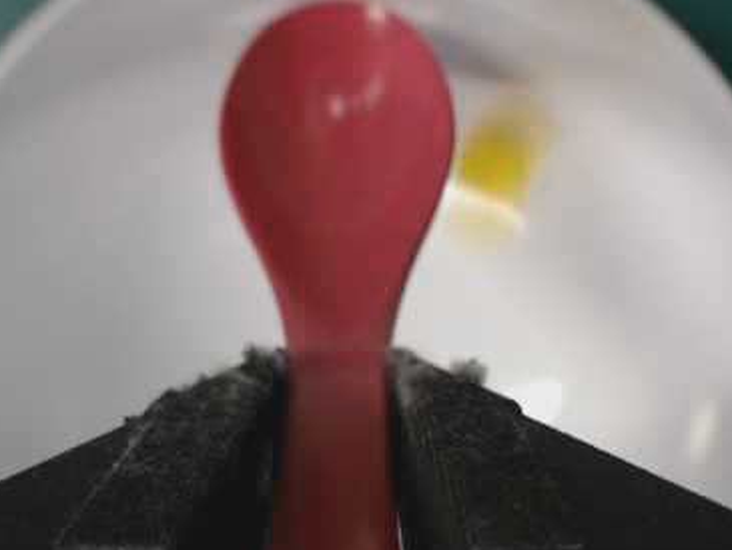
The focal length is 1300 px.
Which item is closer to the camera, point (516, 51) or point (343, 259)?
point (343, 259)

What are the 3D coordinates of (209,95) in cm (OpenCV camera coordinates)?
(-3.1, -3.6, 26.1)

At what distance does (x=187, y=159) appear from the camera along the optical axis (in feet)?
0.89

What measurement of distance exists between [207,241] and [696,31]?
0.370 ft

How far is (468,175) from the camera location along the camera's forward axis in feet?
0.89

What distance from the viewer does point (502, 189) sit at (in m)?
0.27

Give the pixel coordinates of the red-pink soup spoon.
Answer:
(339,161)

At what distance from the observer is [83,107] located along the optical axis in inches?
9.67

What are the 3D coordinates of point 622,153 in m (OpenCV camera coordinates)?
(0.049, -0.023, 0.249)

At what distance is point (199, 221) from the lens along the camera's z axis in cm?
27.7

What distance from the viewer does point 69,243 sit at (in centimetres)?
25.7

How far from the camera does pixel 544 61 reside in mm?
245

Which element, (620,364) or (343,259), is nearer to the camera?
(343,259)

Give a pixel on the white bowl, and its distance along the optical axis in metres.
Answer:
(91, 239), 0.261 metres

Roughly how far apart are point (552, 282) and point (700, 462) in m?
0.05

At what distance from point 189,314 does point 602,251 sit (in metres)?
0.09

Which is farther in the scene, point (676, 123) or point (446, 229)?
point (446, 229)

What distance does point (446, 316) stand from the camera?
0.28 metres

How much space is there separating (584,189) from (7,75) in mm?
113

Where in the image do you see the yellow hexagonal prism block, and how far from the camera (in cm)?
(494, 169), 27.0 cm
